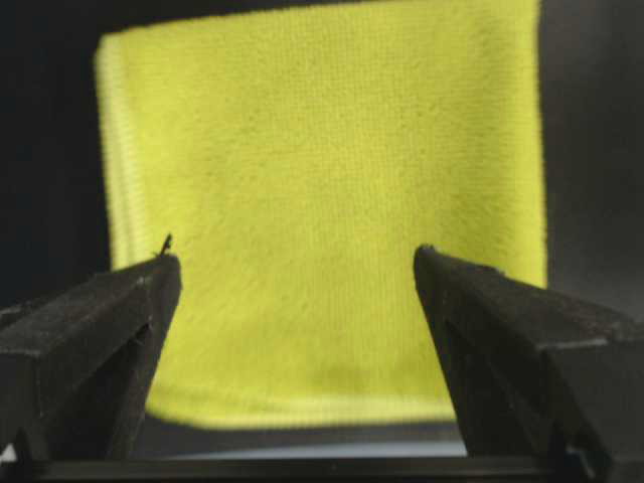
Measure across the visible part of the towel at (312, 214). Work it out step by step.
True span: about 16.5 cm
Opposite edges: (110, 223), (543, 205)
Span in the image = sqrt((543 - 110)^2 + (223 - 205)^2) = 433 px
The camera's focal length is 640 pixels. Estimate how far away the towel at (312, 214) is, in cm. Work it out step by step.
Depth = focal length * true span / span in the image = 640 * 16.5 / 433 = 24.4 cm
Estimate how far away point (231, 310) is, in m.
0.244
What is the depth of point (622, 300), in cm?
24.1
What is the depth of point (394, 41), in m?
0.228
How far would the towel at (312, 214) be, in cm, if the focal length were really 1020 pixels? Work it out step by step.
Depth = focal length * true span / span in the image = 1020 * 16.5 / 433 = 38.9 cm
